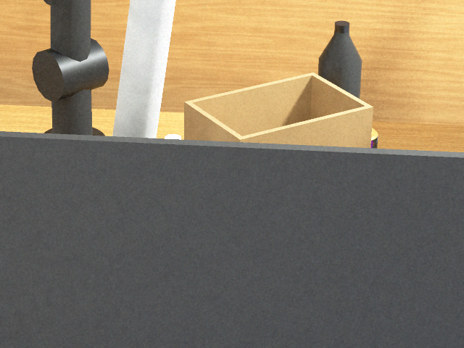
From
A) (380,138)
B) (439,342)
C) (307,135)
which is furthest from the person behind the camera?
(380,138)

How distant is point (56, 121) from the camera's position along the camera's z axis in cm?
320.0

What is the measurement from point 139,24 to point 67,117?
0.66 metres

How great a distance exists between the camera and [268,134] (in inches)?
111.76

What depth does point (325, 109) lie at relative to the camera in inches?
121.17

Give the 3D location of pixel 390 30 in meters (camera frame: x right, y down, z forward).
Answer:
(0.354, -0.320, 3.465)

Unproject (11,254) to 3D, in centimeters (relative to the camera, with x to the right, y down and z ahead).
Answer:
(-36.7, 13.4, 258.4)

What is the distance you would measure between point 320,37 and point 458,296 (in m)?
1.07

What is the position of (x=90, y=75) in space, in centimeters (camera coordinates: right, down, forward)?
(-28.8, -20.1, 315.0)

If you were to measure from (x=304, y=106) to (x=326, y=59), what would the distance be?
10.5 centimetres

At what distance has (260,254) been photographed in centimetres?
255.0

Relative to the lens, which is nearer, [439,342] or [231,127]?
[439,342]

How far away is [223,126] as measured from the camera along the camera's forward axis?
2859mm

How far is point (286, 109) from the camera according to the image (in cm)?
309.0

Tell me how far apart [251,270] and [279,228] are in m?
0.09

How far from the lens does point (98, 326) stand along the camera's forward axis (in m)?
2.63

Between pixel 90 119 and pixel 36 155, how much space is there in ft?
2.36

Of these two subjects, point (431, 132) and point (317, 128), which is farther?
point (431, 132)

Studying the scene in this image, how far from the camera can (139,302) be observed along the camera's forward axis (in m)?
2.61

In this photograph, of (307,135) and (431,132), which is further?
(431,132)

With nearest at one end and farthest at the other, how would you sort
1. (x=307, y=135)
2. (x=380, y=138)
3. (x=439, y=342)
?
(x=439, y=342), (x=307, y=135), (x=380, y=138)

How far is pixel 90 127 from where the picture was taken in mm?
3221

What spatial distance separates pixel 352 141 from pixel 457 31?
62.1 cm
